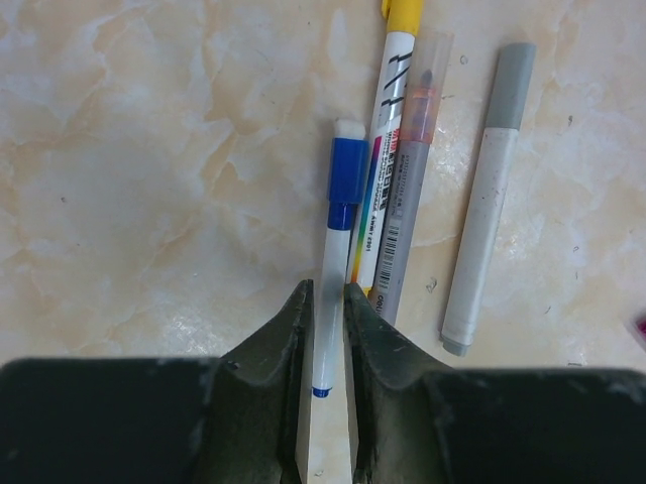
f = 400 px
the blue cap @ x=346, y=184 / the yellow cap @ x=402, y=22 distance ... 2.3 in
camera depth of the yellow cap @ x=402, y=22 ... 5.3 in
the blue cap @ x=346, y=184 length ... 1.3 in
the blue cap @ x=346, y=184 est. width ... 0.5 in
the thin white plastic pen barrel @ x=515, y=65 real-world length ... 4.8 in
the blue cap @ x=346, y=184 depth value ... 5.5 in
